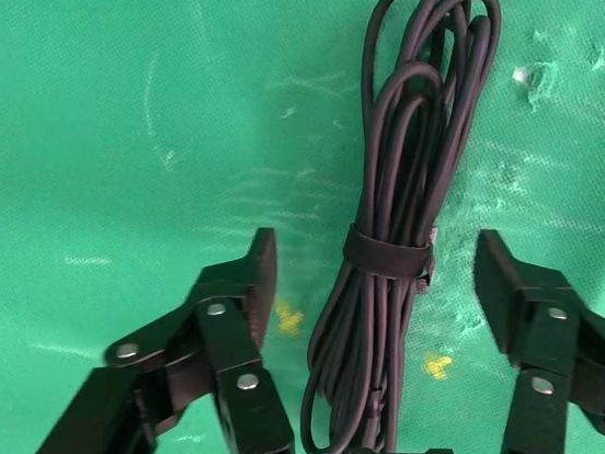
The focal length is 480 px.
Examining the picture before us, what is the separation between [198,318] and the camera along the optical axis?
0.387 ft

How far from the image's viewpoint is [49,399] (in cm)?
22.0

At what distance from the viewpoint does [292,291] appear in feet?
0.62

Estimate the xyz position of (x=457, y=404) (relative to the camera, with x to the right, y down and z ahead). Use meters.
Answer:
(0.064, 0.073, 0.190)

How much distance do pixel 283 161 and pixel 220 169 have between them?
0.077ft

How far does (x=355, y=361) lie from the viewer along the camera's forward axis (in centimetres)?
16.9

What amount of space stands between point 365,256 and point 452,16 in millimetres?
78

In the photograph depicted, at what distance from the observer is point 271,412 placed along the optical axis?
8.7 cm

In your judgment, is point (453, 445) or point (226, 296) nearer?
point (226, 296)

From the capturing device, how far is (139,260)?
0.20 m

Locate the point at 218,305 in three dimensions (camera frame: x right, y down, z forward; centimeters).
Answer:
(-2.1, 2.0, 12.2)

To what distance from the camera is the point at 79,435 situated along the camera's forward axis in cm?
8.5

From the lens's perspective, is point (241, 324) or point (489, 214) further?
point (489, 214)

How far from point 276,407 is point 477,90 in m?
0.11

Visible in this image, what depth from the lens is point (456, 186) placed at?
165mm

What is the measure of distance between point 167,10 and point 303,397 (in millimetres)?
151

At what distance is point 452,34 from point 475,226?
0.218 feet

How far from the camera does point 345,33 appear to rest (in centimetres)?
15.8

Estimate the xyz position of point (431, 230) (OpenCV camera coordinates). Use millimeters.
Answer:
(43, 1, 156)

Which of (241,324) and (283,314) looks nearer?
(241,324)
